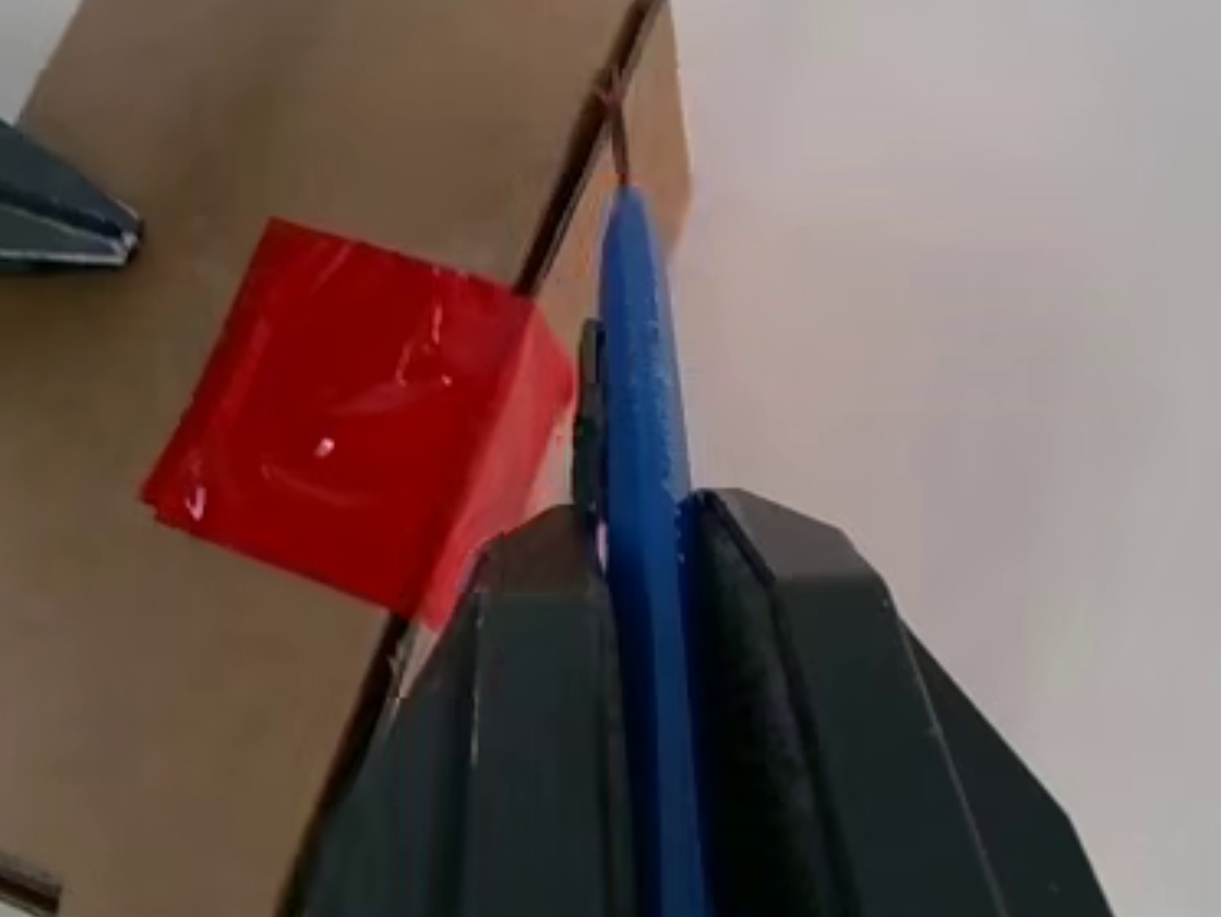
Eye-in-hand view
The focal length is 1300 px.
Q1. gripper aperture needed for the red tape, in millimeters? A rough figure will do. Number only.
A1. 45

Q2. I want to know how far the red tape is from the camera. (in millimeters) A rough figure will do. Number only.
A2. 159

